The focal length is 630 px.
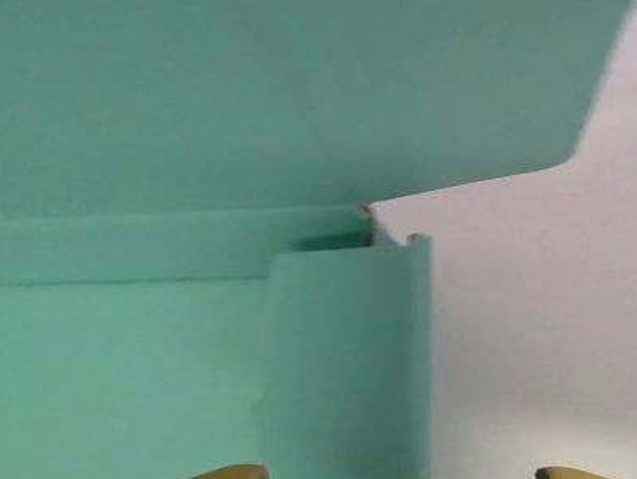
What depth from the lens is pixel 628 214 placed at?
155 millimetres

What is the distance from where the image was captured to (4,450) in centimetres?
18.4

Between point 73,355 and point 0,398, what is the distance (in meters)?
0.025

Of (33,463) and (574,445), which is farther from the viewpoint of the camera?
(33,463)

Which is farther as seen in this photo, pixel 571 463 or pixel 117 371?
pixel 117 371

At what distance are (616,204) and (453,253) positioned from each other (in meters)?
0.044

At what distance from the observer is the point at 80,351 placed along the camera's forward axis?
0.184m

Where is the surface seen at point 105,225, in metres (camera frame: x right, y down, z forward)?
(-0.042, -0.003, 0.131)

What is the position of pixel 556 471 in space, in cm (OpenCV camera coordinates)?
(3.3, 3.3, 8.4)

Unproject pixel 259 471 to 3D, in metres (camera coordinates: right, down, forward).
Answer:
(-0.009, 0.034, 0.094)

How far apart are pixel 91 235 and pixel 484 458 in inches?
4.14

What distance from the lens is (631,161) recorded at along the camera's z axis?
0.157 meters

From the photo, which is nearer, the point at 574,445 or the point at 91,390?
the point at 574,445

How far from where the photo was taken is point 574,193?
0.159 m

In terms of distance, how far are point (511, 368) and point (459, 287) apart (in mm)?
25

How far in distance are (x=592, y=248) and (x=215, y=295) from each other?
101mm

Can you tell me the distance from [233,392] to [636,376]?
0.104 m

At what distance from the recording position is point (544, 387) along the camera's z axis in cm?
15.2

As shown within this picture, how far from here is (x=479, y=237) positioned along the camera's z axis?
0.163m

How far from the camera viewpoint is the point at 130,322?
0.182m

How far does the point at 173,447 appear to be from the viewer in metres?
0.173
